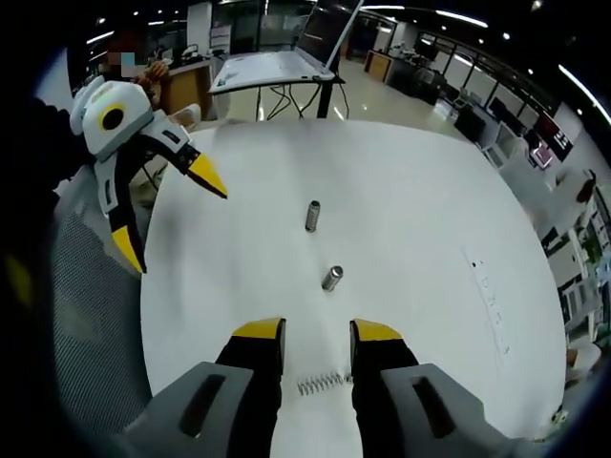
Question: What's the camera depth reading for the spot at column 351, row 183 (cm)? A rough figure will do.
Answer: Approximately 37 centimetres

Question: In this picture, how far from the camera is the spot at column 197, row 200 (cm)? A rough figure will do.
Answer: Approximately 30 centimetres

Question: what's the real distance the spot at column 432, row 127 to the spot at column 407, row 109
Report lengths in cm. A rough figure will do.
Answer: Approximately 59 centimetres

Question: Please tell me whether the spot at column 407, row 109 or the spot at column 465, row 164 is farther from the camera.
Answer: The spot at column 407, row 109

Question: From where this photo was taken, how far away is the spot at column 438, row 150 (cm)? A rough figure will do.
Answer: Approximately 53 centimetres

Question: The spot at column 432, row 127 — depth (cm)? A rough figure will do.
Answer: Approximately 261 centimetres

